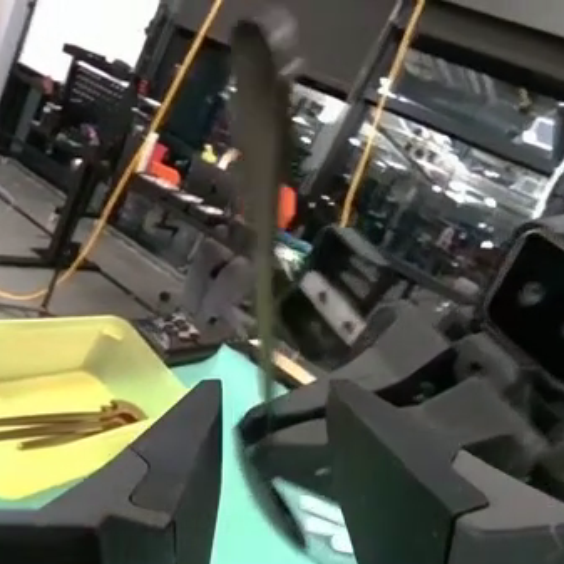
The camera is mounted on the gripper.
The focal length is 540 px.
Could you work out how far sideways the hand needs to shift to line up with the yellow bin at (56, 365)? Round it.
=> 0.17 m left
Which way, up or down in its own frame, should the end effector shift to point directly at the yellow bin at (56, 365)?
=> down
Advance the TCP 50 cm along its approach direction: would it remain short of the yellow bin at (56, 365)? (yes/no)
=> no
